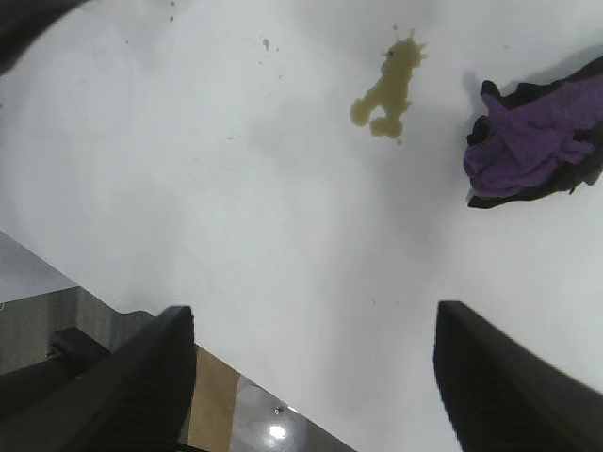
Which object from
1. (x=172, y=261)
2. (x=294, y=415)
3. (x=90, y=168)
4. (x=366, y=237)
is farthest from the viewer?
(x=90, y=168)

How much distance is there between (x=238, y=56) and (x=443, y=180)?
0.213 m

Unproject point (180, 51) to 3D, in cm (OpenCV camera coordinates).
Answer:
(-11.9, -15.7, 46.6)

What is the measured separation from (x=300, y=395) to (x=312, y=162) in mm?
198

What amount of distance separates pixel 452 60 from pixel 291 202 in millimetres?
165

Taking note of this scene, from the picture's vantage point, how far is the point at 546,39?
0.931ft

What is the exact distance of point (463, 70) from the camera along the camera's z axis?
0.313 meters

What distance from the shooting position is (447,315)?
11.0 cm

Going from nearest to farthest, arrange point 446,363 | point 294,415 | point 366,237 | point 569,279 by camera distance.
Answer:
point 446,363
point 569,279
point 366,237
point 294,415

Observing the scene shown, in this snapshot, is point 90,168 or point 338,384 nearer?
point 338,384

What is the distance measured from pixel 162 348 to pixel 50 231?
2.024ft

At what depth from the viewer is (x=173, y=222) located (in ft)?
1.611

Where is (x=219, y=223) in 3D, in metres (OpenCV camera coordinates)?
(-0.081, 0.008, 0.454)

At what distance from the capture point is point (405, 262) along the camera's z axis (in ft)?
1.145

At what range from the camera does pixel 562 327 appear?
294 millimetres

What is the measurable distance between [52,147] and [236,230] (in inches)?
12.63

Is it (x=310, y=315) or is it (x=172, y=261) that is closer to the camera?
(x=310, y=315)

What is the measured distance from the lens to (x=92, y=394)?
8.0 cm

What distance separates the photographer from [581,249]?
0.284 meters

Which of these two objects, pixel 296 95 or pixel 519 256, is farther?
pixel 296 95

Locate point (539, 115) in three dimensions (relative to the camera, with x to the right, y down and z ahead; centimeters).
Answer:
(11.4, -4.9, 23.7)

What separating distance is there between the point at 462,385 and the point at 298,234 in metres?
0.302

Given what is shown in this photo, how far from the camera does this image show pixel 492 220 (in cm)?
31.2
